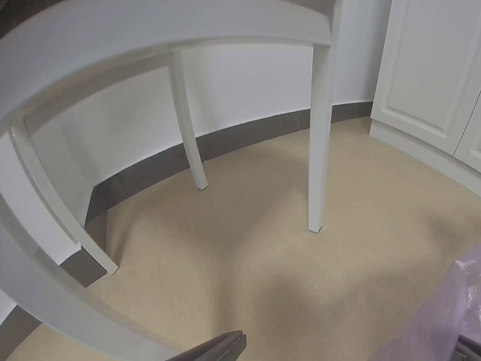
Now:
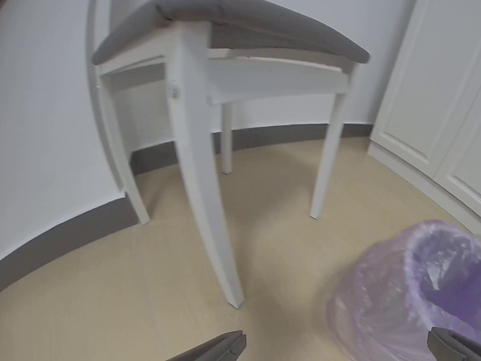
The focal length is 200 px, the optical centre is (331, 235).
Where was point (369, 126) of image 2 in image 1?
[367, 104]
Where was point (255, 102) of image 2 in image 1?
[223, 96]
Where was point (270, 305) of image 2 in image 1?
out of view
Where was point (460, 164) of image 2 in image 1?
out of view
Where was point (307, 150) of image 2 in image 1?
[296, 143]
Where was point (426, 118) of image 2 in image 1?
[435, 82]
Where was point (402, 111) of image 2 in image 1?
[404, 77]
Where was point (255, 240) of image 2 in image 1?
[240, 279]
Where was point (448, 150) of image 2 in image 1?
[469, 118]
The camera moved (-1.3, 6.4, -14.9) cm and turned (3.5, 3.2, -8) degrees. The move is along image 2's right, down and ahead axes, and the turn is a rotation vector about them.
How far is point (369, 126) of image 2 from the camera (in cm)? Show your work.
Match in image 1: (367, 104)
Lens distortion: too large to triangulate
Estimated depth: about 123.6 cm
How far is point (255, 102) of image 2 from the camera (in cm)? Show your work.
Match in image 1: (223, 96)
Lens distortion: too large to triangulate
Estimated depth: about 69.7 cm
